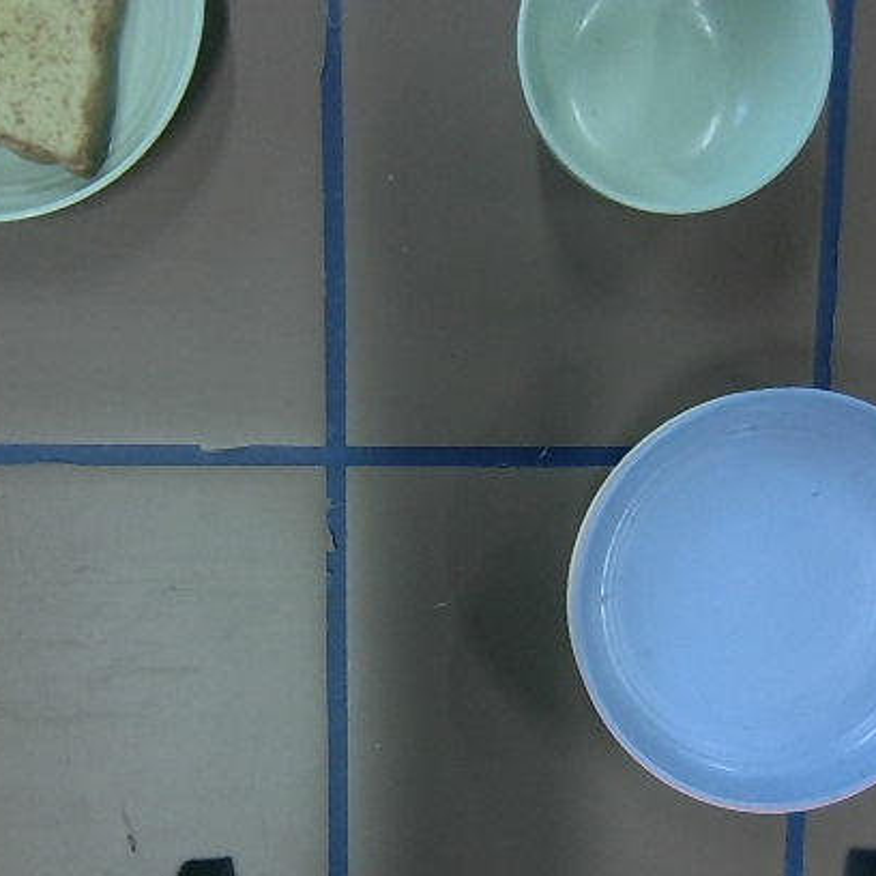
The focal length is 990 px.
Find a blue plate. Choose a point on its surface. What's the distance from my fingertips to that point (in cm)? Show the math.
Where the fingertips would meet: pixel (533, 875), depth ~ 16.0 cm
Blue plate: pixel (778, 563), depth ~ 50.5 cm
Ahead = object depth - fingertip depth = 50.5 - 16.0 = 34.5 cm
Right of the fingertips ~ 15.0 cm
Down from the fingertips ~ -3.3 cm
Distance = sqrt(ahead**2 + right**2 + down**2) = sqrt(34.5**2 + 15.0**2 + (-3.3)**2) = 37.8 cm
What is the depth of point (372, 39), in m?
0.46
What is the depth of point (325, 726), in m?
0.50
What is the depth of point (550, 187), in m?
0.48
